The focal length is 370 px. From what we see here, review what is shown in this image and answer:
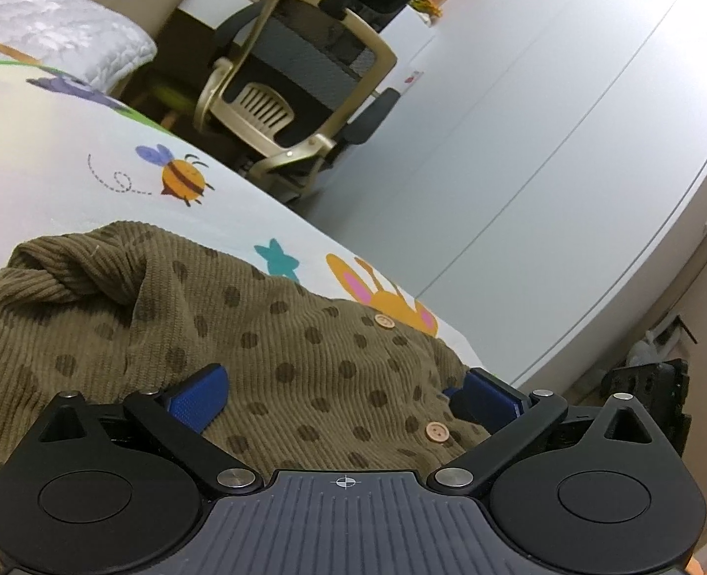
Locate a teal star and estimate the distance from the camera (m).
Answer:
(277, 259), 0.284 m

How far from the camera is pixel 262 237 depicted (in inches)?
11.41

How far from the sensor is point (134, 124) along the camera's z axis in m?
0.247

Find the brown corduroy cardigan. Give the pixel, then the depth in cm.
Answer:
[265, 340], 15.7 cm

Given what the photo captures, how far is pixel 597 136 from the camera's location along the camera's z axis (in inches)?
30.64

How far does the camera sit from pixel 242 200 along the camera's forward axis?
0.308 metres

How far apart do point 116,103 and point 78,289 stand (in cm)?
24.8

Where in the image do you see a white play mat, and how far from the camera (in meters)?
(47, 172), 0.148 meters

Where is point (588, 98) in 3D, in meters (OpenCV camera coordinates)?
(0.683, -0.540, 0.810)

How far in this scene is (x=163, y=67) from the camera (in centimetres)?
113.4

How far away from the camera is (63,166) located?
16.1 centimetres

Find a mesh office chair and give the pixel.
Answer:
[294, 88]

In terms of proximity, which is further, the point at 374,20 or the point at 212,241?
the point at 374,20

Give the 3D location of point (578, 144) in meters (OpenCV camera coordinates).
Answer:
(0.612, -0.383, 0.817)

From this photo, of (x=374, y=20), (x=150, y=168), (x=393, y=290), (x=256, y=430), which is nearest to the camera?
(x=256, y=430)

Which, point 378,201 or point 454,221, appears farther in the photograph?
point 378,201

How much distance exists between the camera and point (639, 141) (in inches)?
26.97

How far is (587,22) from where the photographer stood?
82.9 cm

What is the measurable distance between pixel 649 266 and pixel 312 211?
1.297m

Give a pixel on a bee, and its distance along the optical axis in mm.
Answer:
[183, 177], 256 mm

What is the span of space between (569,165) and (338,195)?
36.46 inches

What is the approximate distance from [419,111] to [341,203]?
1.592 ft
